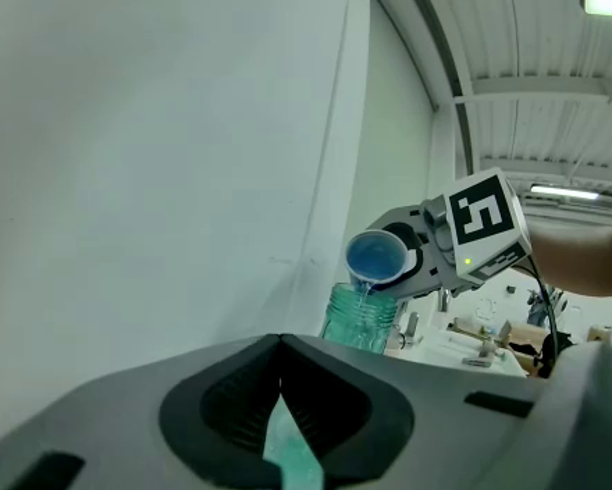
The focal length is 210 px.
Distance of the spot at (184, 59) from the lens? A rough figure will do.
13 cm

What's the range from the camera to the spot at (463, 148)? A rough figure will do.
223 cm

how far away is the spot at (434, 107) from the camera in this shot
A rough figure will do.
161 cm

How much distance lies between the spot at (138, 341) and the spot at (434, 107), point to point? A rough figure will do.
242 cm

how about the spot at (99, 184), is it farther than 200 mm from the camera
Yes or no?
no

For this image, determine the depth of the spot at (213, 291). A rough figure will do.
20 cm

